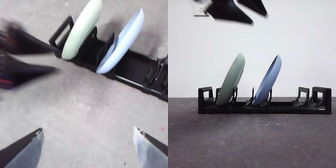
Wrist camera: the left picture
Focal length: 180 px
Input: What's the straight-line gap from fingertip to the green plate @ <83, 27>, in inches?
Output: 14.5 in away.
